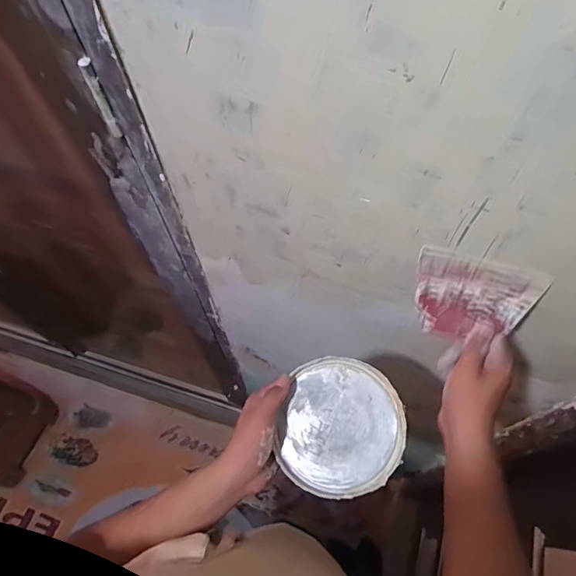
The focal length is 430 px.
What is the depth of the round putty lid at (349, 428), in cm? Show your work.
Edges: (338, 356), (338, 500)
Real size ~ 16.5 cm
Apparent size = 500 - 356 = 144 px
Depth = focal length * real size / apparent size = 430 * 16.5 / 144 = 49.3 cm
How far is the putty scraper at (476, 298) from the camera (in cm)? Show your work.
Edges: (418, 255), (550, 287)
Real size ~ 14.8 cm
Apparent size = sqrt((550 - 418)**2 + (287 - 255)**2) = 136 px
Depth = focal length * real size / apparent size = 430 * 14.8 / 136 = 46.8 cm
